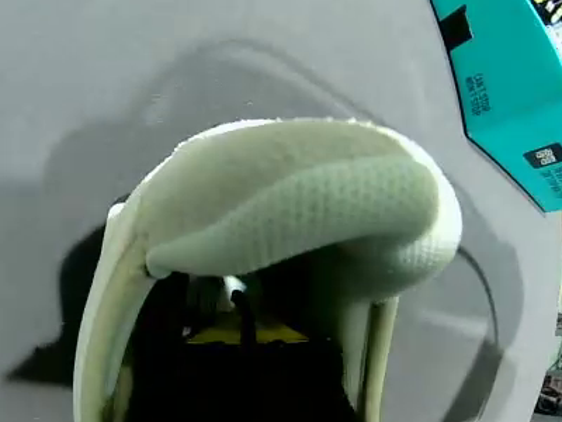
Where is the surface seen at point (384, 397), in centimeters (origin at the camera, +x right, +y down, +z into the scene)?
(8.0, 13.6, 18.0)

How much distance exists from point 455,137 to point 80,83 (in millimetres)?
318

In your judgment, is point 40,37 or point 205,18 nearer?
point 40,37

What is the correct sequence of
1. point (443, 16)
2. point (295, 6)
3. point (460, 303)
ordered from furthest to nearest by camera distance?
point (443, 16)
point (460, 303)
point (295, 6)

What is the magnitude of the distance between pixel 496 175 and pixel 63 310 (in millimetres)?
428

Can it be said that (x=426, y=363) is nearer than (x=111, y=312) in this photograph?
No

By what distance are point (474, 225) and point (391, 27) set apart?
0.214m

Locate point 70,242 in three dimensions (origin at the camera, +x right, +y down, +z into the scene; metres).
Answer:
(-0.097, 0.015, 0.113)

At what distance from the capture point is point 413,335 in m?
0.198

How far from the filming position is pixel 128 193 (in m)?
0.128

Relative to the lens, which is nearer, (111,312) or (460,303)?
(111,312)

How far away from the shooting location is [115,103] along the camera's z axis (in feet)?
0.427

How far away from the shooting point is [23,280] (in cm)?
9.9

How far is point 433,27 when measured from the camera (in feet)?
0.982

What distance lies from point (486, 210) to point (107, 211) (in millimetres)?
344

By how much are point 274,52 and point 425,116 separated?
0.492ft

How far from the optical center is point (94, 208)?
120 mm

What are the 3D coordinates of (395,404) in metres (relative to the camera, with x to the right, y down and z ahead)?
(0.094, 0.149, 0.185)

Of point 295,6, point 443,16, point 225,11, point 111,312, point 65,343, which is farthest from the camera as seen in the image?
point 443,16

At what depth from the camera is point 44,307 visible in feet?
0.334

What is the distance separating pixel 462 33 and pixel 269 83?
0.960 ft

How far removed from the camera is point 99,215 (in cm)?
12.1

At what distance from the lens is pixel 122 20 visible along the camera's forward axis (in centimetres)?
13.6
